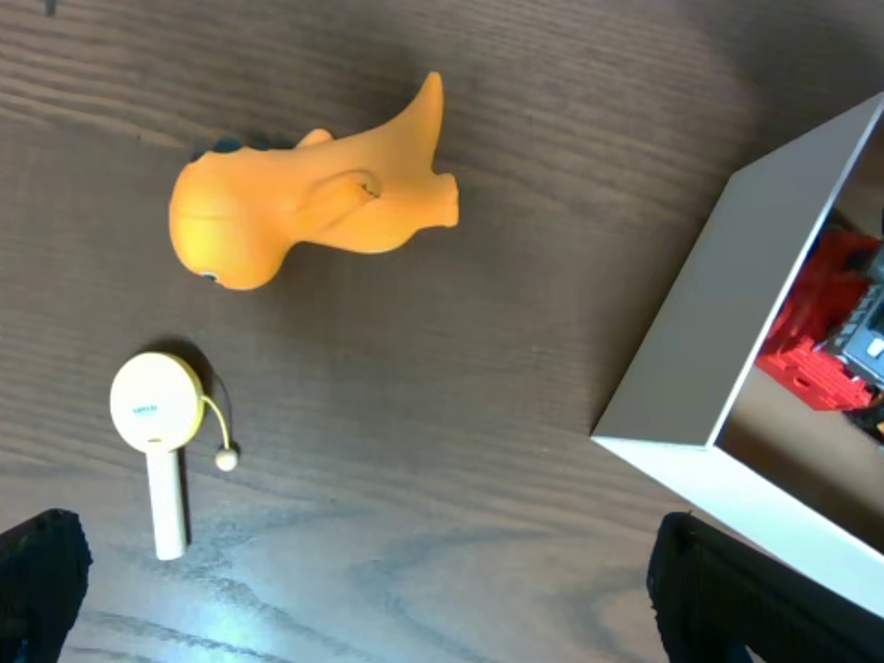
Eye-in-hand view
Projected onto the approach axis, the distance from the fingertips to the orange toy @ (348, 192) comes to 18.8 centimetres.
